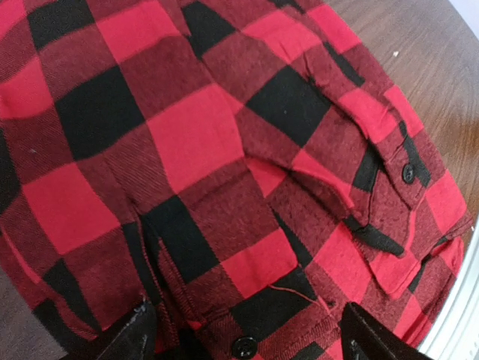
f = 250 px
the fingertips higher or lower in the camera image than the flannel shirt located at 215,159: Lower.
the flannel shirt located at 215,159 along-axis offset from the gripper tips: 4.3 cm.
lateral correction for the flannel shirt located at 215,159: Left.
